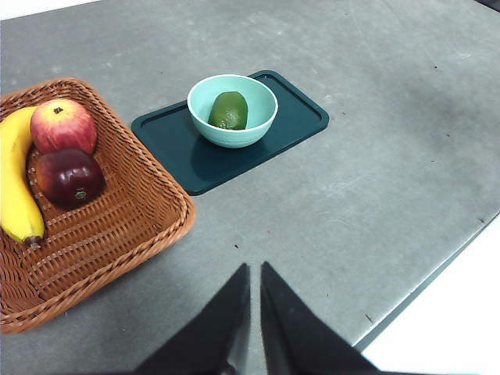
Question: how far the bowl located at (x=262, y=129) from the banana located at (x=14, y=183)
Answer: around 11.2 inches

Question: Please work out how wide the avocado is.
Answer: around 2.0 inches

Question: What's the depth of the tray in this frame?
Answer: around 21.4 inches

